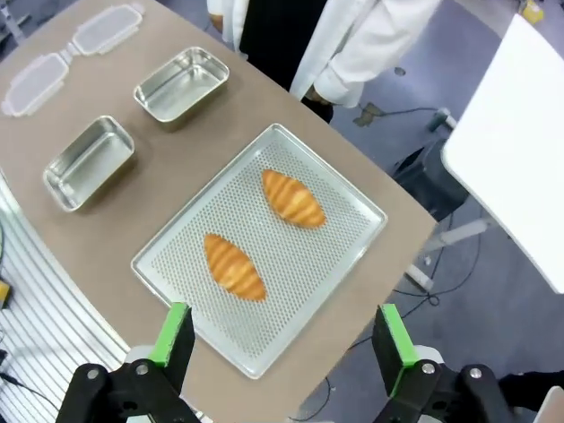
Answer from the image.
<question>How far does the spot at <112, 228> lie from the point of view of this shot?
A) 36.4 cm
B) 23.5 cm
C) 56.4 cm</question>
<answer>C) 56.4 cm</answer>
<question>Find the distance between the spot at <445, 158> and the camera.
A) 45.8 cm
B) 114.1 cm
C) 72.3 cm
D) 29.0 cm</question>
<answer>C) 72.3 cm</answer>
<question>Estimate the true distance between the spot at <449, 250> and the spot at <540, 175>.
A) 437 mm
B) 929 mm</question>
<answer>B) 929 mm</answer>
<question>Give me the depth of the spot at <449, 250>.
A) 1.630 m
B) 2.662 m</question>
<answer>A) 1.630 m</answer>
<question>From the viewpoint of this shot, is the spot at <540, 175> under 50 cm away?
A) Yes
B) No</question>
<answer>B) No</answer>
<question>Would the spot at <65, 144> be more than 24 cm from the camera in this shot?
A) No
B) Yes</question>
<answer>B) Yes</answer>
